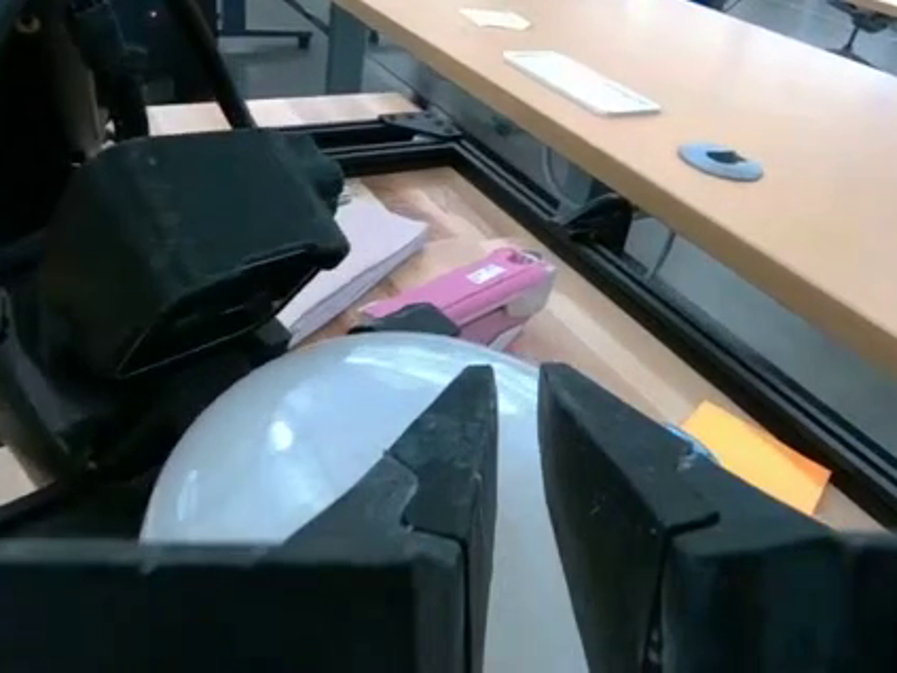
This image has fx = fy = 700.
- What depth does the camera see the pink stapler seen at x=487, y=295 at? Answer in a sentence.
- The pink stapler seen at x=487, y=295 sits 349 mm from the camera.
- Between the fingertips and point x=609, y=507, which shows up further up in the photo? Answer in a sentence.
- In the photo, the fingertips appear further up.
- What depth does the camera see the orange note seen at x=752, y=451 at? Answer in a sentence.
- The orange note seen at x=752, y=451 sits 365 mm from the camera.
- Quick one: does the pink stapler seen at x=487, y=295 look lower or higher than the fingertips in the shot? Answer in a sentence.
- In the shot, the pink stapler seen at x=487, y=295 appears higher than the fingertips.
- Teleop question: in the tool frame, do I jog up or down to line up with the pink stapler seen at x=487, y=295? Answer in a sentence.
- For pointing at the pink stapler seen at x=487, y=295, the required vertical shift in the end effector's frame is down.
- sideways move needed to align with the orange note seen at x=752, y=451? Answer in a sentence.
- To be in line with the orange note seen at x=752, y=451, the fingertips should slide 151 mm to the right.
